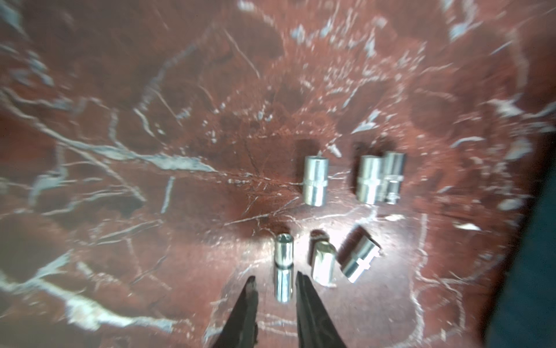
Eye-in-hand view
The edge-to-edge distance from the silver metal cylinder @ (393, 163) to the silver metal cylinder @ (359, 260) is 22 millimetres.
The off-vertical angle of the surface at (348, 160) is 90°.
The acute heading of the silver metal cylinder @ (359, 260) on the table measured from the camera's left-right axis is 57°.
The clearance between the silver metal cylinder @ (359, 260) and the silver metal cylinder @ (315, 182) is 35 millimetres.
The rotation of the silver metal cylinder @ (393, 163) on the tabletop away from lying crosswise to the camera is 88°.
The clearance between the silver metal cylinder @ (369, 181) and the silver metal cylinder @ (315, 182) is 18 millimetres.
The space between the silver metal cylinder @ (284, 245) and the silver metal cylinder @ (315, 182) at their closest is 22 millimetres.
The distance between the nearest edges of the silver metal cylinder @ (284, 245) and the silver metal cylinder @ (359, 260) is 30 millimetres.
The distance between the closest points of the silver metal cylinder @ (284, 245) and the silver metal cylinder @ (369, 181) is 42 millimetres.
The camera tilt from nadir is 13°.
